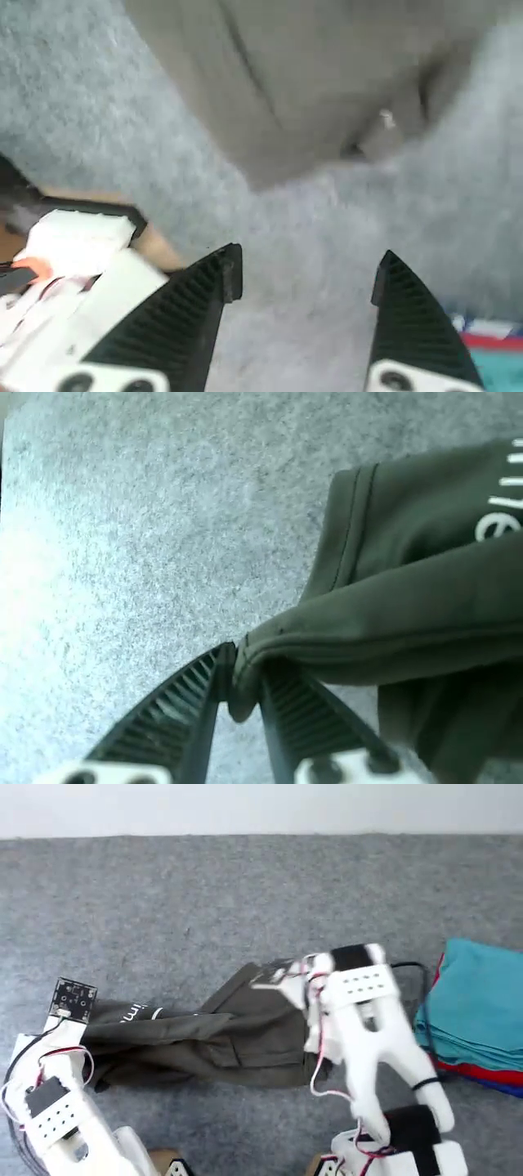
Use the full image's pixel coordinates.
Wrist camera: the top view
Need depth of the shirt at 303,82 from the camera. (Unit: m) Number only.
0.156
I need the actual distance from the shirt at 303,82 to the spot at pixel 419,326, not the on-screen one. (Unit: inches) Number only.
4.1
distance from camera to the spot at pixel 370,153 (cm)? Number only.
16.8
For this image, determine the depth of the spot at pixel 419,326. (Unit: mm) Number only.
91
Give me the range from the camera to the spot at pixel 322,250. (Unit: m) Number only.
0.204
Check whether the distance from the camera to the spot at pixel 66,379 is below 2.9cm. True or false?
False.
